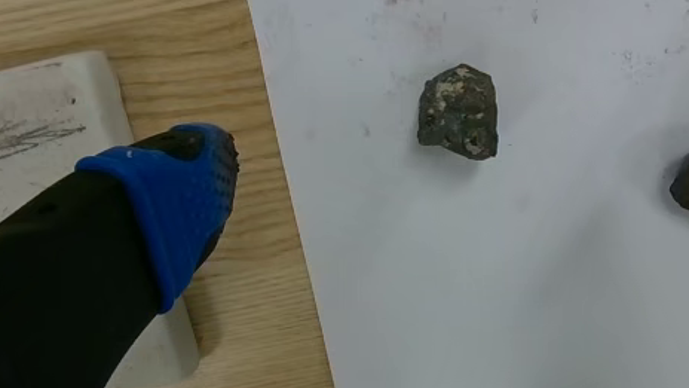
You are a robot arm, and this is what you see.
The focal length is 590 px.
[request] Which half, top or bottom, does the white paper at (542,336) occupy after the frame is given a three-quarter turn anticlockwise?
[reply] Bottom.
[request] Could the gripper sweep through the whole right half of the photo and hit the dark mineral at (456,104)?
[reply] Yes.
